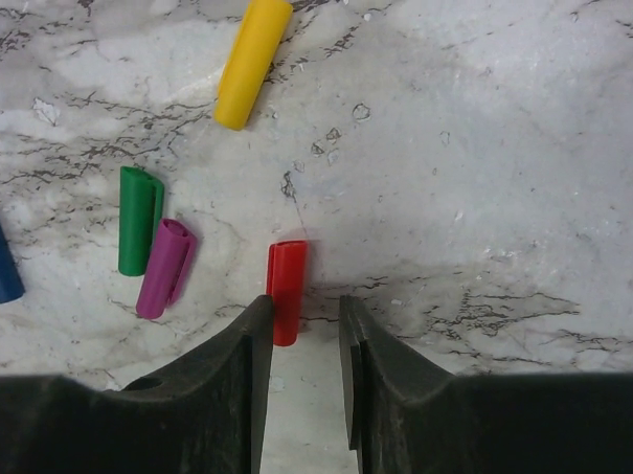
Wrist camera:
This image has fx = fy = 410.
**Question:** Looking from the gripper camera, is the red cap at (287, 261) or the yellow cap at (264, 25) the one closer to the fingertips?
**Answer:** the red cap

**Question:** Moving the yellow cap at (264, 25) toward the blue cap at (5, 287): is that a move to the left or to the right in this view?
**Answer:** left

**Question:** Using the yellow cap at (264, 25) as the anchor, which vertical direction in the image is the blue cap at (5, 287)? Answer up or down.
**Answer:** down

